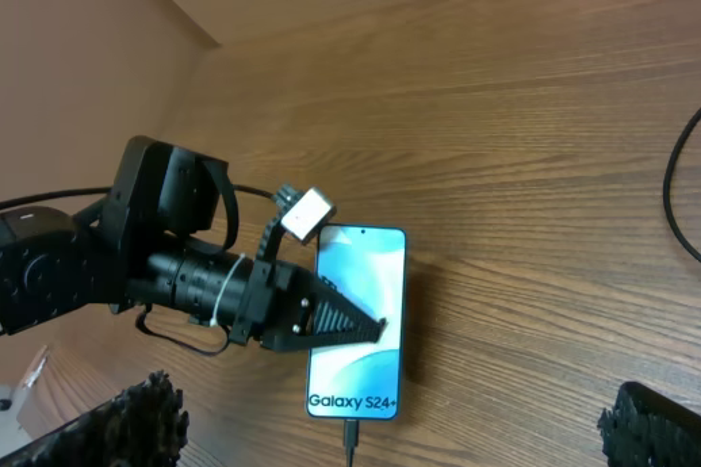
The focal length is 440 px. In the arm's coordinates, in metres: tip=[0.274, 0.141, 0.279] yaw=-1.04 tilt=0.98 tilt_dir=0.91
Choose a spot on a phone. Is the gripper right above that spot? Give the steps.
Phone: at (353, 371)
Where the gripper would land: (590, 439)
Offset right in the image ≈ -0.161 m
Offset up in the image ≈ 0.049 m
Image right, in the arm's axes = (cos(yaw), sin(yaw)) = (cos(-1.04), sin(-1.04)) = (0.506, -0.862)
Image up, in the arm's axes = (-sin(yaw), cos(yaw)) = (0.862, 0.506)
Move = offset right × image right + offset up × image up = -0.161 × (0.506, -0.862) + 0.049 × (0.862, 0.506) = (-0.039, 0.164) m
New position = tip + move = (0.274, 0.141) + (-0.039, 0.164) = (0.235, 0.305) m
Length of the move = √((-0.039)² + 0.164²) = 0.169 m
Lined up (within 0.02 m)? 0.169 ≥ 0.02, so no
